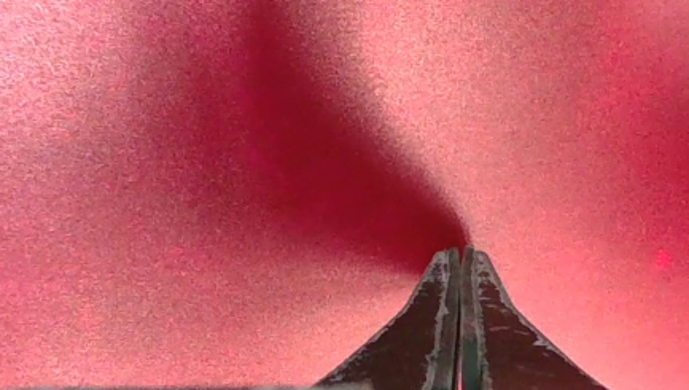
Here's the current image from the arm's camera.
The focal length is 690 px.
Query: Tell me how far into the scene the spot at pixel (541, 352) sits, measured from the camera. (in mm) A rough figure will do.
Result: 89
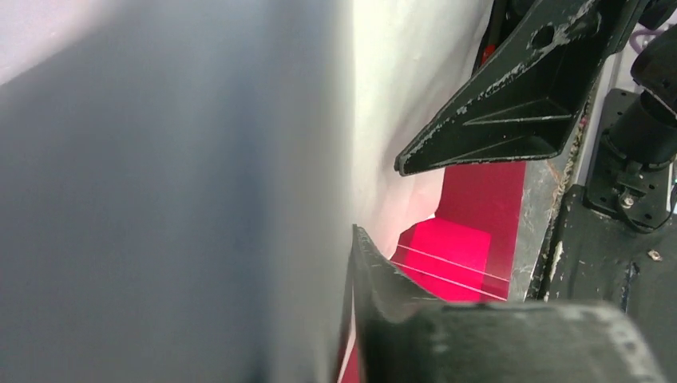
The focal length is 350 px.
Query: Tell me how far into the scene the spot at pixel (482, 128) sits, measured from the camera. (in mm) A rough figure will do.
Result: 166
